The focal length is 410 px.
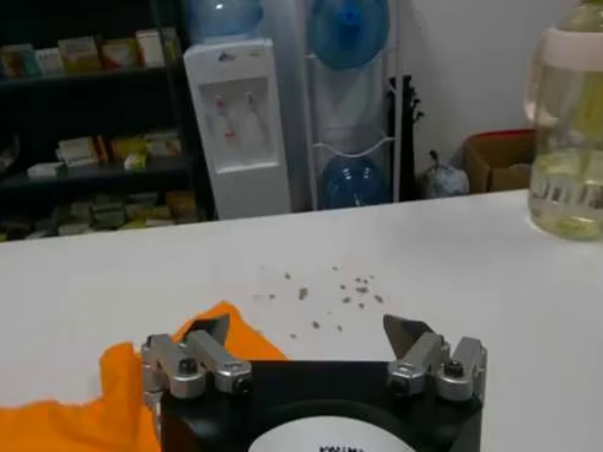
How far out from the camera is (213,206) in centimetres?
181.8

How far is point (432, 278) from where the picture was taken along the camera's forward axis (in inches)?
15.13

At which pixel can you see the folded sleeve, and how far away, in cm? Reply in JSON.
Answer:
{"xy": [242, 339], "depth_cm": 33.5}

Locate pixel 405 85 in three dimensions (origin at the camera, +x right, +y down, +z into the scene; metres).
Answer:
(0.415, -0.561, 1.641)

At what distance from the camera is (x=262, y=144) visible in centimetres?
148.6

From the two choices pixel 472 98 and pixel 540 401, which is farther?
pixel 472 98

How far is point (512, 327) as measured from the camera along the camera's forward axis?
0.325 meters

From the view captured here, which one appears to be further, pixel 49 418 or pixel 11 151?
pixel 11 151

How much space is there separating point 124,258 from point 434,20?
5.293ft

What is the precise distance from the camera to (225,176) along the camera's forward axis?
1.520 meters

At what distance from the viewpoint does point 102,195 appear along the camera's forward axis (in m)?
1.851

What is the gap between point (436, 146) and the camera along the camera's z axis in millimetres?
1872

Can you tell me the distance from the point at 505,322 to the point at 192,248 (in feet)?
1.067

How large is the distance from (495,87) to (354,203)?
81.4 cm

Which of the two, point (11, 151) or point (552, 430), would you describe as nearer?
point (552, 430)

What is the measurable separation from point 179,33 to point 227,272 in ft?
4.685

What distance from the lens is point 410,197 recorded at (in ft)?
6.026

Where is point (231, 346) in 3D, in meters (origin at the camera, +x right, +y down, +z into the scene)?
(-0.058, 0.099, 0.330)
